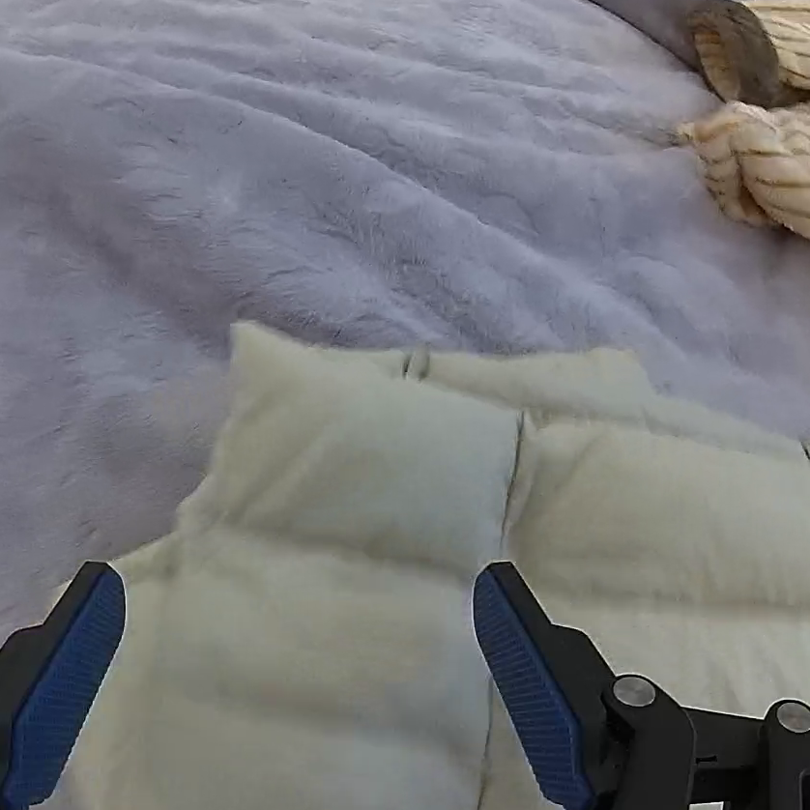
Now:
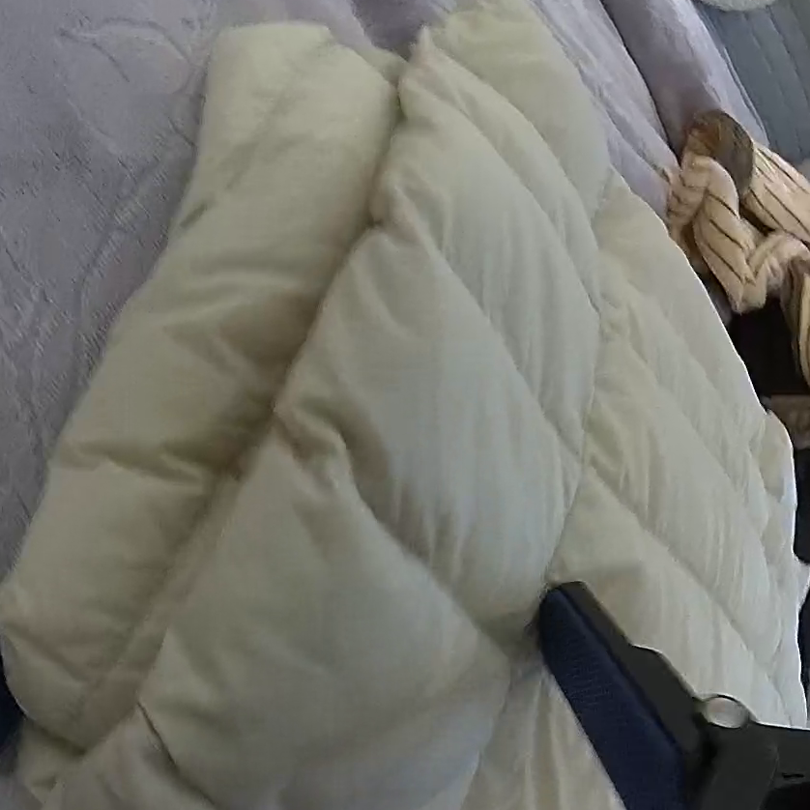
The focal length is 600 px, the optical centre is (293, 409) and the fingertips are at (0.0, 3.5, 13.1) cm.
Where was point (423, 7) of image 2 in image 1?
[260, 298]
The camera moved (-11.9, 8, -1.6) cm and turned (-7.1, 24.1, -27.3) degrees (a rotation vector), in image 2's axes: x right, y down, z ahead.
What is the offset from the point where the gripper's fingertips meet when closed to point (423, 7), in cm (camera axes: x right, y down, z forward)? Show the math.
Same point in image 1: (260, 298)
Lens distortion: too large to triangulate
Estimated depth ≈ 20.4 cm
Right of the camera ≈ 5.4 cm
Down from the camera ≈ -16.8 cm
Offset = (right, down, depth) − fingertips = (5.4, -16.8, 20.4) − (0.0, 3.5, 13.1) = (5.4, -20.3, 7.3) cm
Between the fingers? no
